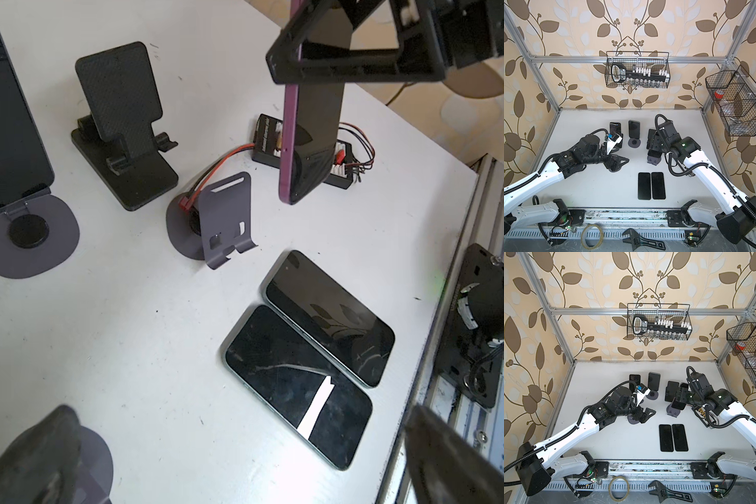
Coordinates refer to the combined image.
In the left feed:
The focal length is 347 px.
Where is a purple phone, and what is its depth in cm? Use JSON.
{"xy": [311, 150], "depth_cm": 21.9}
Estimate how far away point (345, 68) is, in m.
0.152
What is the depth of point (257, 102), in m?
0.506
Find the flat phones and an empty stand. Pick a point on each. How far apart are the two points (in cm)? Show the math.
Flat phones: at (280, 375), depth: about 32.9 cm
Empty stand: at (226, 219), depth: about 33.5 cm
Difference in the image plane: about 14.7 cm
Depth difference = 33.5 - 32.9 = 0.6 cm
Distance = sqrt(difference in the image plane^2 + depth difference^2) = sqrt(14.7^2 + 0.6^2) = 14.7 cm
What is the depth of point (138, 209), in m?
0.375
